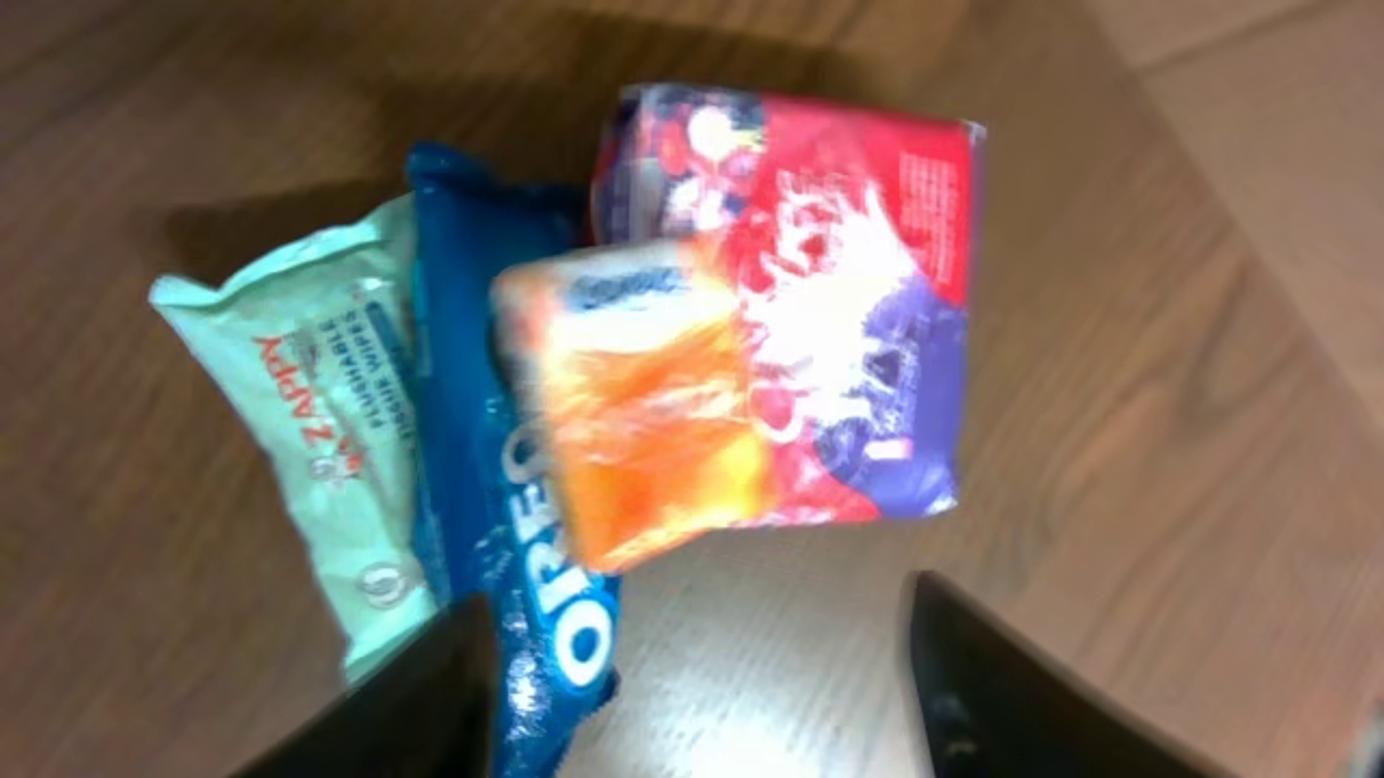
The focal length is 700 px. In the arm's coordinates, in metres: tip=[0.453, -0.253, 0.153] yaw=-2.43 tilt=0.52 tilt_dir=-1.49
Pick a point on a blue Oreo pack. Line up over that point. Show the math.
Blue Oreo pack: at (487, 530)
Spot straight below the gripper: (577, 521)
Error right in the picture: about -0.020 m
Error up in the picture: about -0.006 m
Picture right, in the arm's axes = (cos(yaw), sin(yaw)) = (cos(-2.43), sin(-2.43)) = (-0.757, -0.653)
Picture up, in the arm's axes = (-sin(yaw), cos(yaw)) = (0.653, -0.757)
Move = error right * picture right + error up * picture up = -0.020 * (-0.757, -0.653) + (-0.006) * (0.653, -0.757) = (0.011, 0.018) m
New position = tip + move = (0.453, -0.253) + (0.011, 0.018) = (0.464, -0.235) m
Length of the move = sqrt(0.011^2 + 0.018^2) = 0.021 m
Lined up to begin with (within 0.02 m)? 0.021 >= 0.02, so no
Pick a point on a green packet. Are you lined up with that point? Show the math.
Green packet: at (299, 342)
Spot straight below the gripper: (577, 521)
Error right in the picture: about -0.069 m
Error up in the picture: about 0.045 m
Picture right, in the arm's axes = (cos(yaw), sin(yaw)) = (cos(-2.43), sin(-2.43)) = (-0.757, -0.653)
Picture up, in the arm's axes = (-sin(yaw), cos(yaw)) = (0.653, -0.757)
Move = error right * picture right + error up * picture up = -0.069 * (-0.757, -0.653) + 0.045 * (0.653, -0.757) = (0.082, 0.011) m
New position = tip + move = (0.453, -0.253) + (0.082, 0.011) = (0.535, -0.242) m
Length of the move = sqrt(0.082^2 + 0.011^2) = 0.083 m
Lined up (within 0.02 m)? 0.083 >= 0.02, so no
